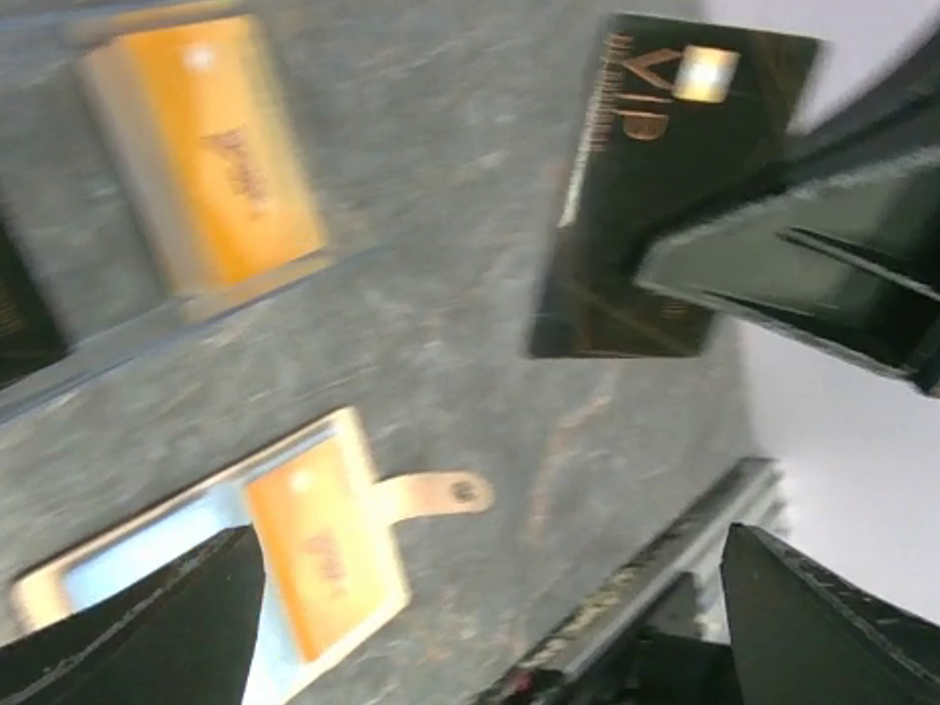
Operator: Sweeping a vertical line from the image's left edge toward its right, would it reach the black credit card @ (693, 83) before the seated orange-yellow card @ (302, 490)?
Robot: no
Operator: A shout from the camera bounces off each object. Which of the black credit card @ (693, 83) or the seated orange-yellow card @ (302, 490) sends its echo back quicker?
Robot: the black credit card
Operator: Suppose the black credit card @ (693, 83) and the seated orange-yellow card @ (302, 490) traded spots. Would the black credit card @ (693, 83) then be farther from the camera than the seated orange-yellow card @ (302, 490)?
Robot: yes
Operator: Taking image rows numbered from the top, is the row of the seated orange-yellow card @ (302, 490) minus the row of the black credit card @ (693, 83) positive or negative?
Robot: positive
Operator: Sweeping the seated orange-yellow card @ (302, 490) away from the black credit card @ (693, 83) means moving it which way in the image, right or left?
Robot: left
